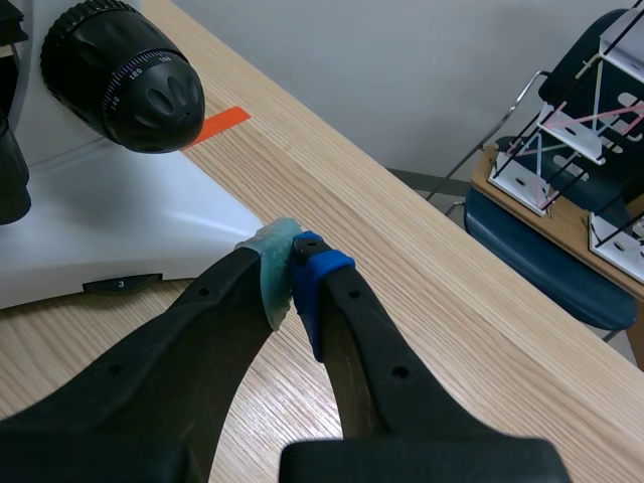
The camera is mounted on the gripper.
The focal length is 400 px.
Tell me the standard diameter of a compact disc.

A standard compact disc is 12 centimetres in diameter.

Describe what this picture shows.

A black gripper with teal and blue fingertips is closed above a light wood-look table, beside the white base and black knobs of what looks like a microscope, with a dark blue chair holding a rack-like structure in the background.

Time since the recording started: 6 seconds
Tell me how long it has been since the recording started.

It has been 6 seconds since the recording started.

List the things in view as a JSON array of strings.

["black gripper fingers", "teal fingertip covering", "blue fingertip covering", "microscope", "black focus knob", "orange tape", "table", "dark blue chair", "white perforated plates with black rods", "wall"]

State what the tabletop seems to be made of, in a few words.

Light wood or wood-look laminate

If you measured straight from the dark blue chair seat near <543, 253> to the point at <361, 349> with a ruler, what would you get? Measure in cm. Reply in plain English.

Around 95.1 centimetres.

